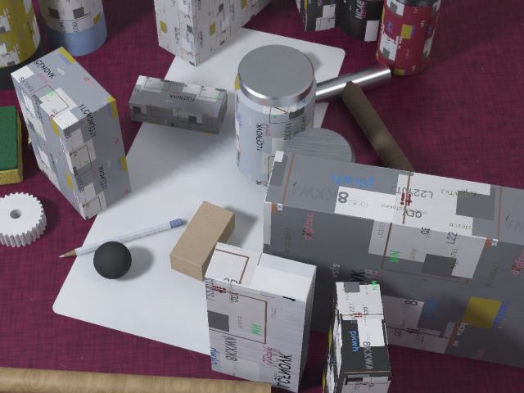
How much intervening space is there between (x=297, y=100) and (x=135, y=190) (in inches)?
8.94

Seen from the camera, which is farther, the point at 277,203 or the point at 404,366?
the point at 404,366

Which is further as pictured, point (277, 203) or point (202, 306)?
point (202, 306)

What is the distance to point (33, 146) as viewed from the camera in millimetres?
1024

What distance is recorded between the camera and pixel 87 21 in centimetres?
112.7

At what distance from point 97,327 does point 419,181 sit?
14.49 inches

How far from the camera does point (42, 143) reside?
0.98 m

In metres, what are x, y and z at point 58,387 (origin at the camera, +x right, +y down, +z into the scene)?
(-0.193, 0.182, 0.872)

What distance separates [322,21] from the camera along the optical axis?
1183mm

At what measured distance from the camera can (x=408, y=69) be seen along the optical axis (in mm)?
1134

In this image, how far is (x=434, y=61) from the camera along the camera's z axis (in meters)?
1.16

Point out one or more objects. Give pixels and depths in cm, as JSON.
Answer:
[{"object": "box", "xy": [259, 315], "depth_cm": 79.1}]

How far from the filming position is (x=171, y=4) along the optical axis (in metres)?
1.10

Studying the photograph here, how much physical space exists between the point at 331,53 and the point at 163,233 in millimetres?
341

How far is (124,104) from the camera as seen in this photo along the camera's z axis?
1116 millimetres

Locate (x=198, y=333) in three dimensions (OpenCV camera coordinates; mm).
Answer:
(-64, 139, 931)

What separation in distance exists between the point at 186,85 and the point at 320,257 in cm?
35.5

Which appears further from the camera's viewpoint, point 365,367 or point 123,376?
point 123,376
